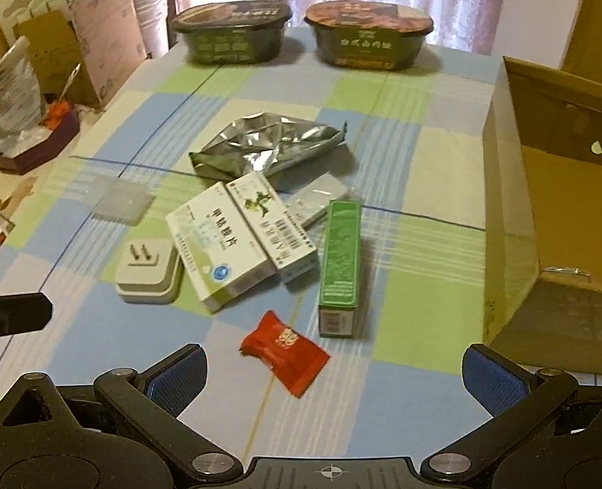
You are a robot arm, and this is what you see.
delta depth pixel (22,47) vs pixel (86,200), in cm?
39.0
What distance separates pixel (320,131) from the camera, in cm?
42.8
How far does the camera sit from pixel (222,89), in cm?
59.3
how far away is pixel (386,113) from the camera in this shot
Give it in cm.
53.8
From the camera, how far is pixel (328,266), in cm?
32.4
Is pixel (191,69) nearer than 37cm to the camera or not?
no
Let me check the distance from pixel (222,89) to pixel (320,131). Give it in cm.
24.9
